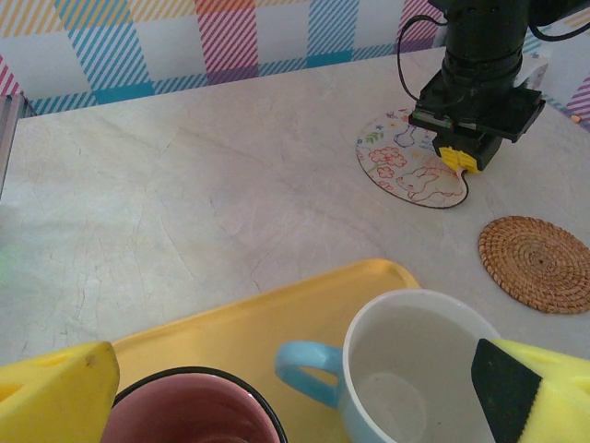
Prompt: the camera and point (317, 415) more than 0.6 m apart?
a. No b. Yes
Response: a.

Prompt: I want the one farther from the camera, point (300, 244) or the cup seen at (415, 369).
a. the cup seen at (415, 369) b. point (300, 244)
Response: b.

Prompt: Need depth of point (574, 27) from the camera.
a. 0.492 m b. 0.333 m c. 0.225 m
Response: a.

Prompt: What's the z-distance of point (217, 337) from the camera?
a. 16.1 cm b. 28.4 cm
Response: b.

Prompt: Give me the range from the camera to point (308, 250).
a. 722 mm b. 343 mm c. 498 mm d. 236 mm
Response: b.

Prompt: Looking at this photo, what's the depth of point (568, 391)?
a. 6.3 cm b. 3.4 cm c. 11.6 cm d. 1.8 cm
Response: a.

